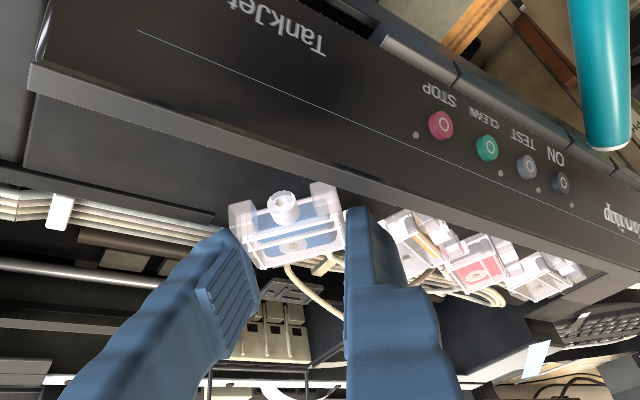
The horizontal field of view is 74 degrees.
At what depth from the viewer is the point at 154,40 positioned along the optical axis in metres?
0.10

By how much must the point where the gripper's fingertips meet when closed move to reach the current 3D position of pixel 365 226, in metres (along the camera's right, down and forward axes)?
(0.004, -0.010, -0.029)

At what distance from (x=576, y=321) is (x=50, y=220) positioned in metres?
0.62

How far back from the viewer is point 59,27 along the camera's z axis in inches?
3.70

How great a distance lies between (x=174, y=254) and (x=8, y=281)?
92mm

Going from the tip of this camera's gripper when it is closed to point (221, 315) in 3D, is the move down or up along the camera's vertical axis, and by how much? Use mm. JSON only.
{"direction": "down", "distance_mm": 22}

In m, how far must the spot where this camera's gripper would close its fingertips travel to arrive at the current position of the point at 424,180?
0.05

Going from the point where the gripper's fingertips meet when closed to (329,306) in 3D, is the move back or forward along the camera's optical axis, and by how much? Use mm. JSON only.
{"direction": "forward", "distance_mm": 40}

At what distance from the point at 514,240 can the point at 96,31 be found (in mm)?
178

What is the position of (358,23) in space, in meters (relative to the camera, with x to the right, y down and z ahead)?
(0.016, -0.074, 0.180)

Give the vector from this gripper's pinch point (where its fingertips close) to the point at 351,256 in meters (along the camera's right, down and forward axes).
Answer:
(-0.003, -0.001, -0.051)

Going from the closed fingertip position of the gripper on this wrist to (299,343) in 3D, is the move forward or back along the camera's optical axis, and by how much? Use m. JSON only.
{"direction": "forward", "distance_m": 0.110}

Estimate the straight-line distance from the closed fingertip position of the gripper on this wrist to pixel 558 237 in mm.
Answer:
100

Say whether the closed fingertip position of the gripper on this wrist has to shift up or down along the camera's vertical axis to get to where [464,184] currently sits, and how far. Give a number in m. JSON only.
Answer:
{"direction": "up", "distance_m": 0.026}

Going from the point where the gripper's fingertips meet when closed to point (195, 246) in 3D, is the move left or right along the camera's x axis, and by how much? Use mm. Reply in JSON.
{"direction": "left", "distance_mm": 66}

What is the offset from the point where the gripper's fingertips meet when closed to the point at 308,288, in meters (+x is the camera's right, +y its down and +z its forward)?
(-0.020, 0.026, 0.030)

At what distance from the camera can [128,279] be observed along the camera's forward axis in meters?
0.27

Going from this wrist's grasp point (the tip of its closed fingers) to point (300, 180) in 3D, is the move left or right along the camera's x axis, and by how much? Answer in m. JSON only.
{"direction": "left", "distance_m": 0.022}

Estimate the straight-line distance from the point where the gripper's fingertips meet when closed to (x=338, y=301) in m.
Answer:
0.08

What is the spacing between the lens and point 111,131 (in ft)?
0.45
